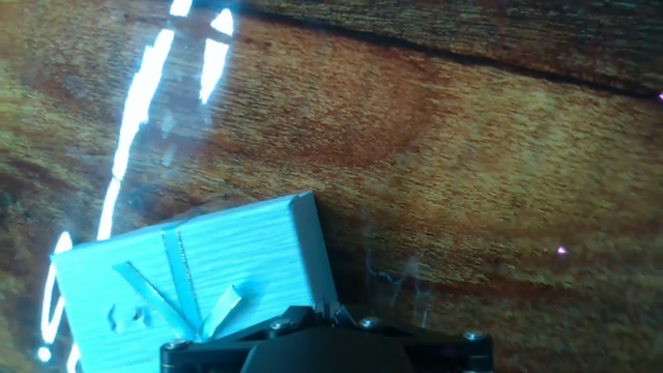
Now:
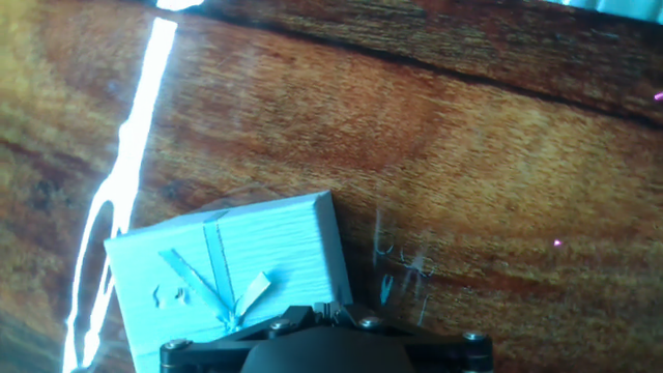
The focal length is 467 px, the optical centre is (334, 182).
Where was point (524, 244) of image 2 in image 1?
[533, 243]
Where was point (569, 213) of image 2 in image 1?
[582, 208]
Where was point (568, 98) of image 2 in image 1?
[578, 78]
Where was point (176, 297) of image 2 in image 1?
[135, 319]
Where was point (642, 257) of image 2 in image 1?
out of view
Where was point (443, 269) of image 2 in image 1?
[442, 276]
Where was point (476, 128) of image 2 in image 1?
[474, 115]
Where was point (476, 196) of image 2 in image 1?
[476, 191]
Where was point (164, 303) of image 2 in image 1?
[121, 325]
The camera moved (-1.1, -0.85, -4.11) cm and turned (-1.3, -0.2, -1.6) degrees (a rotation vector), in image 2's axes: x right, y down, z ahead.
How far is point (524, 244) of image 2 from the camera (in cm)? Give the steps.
In image 1: (533, 243)
Lens distortion: small
With the camera's turn undone = (533, 243) rotated by (1.3, 0.2, 1.6) degrees = (533, 238)
Disparity in x = 533 - 524 = 9 px, too small to triangulate
Depth ≈ 35.0 cm
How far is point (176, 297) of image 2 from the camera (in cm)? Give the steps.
In image 1: (135, 319)
Lens distortion: small
With the camera's turn undone = (135, 319) rotated by (1.3, 0.2, 1.6) degrees = (135, 302)
Disparity in x = 135 - 176 = -41 px
Pixels from centre = 135 - 334 = -199 px
Depth = (focal length * move right - pixels from centre * move ahead) / disparity = (467 * (-1.1) - (-199) * (-4.11)) / (-41) = (-513.7 - 817.89) / (-41) = -1331.59 / (-41) = 32.5 cm
